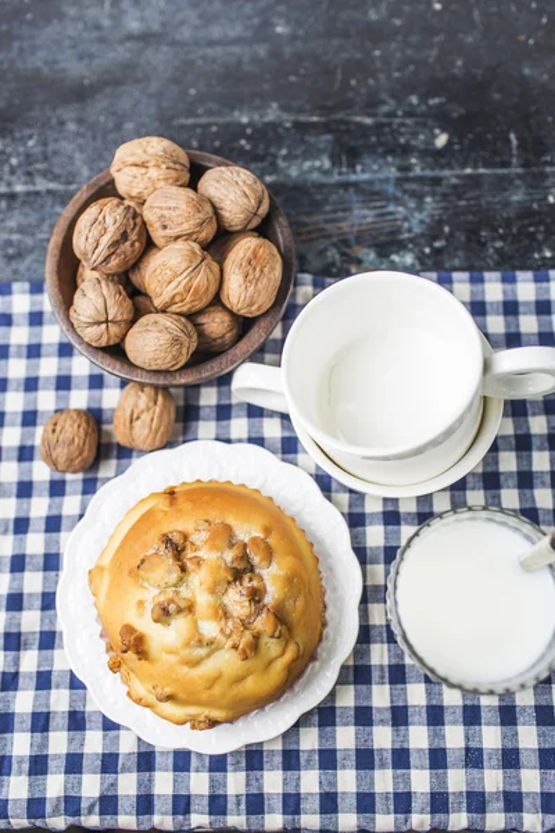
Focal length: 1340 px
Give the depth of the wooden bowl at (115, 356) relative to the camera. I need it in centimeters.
approx. 68.3 cm
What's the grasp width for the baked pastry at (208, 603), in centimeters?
approx. 11.7 cm
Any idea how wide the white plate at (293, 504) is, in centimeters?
approx. 15.7 cm
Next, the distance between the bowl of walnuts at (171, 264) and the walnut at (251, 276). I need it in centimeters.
approx. 4.0 cm
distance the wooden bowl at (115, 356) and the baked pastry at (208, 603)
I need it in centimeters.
approx. 13.7 cm
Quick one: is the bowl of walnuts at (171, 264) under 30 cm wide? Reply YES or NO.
YES
